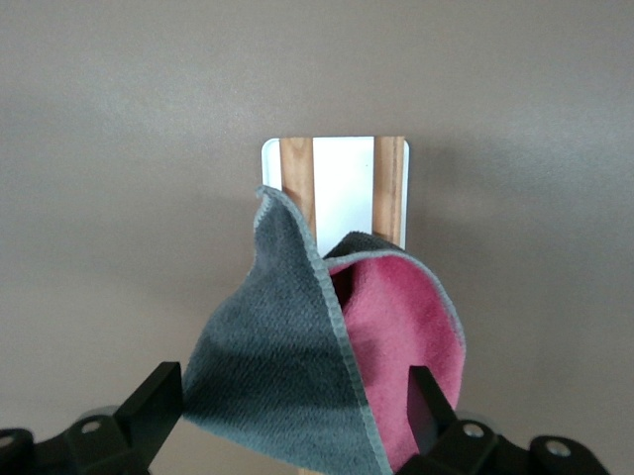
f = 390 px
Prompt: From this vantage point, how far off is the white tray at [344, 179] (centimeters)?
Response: About 27.5cm

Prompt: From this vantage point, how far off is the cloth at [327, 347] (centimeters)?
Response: About 13.8cm

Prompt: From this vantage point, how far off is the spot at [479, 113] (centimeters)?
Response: About 27.5cm

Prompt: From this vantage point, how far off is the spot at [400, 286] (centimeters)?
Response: About 19.2cm

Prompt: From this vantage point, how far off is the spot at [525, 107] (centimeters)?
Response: About 27.3cm

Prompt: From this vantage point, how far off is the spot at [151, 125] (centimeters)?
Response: About 28.2cm

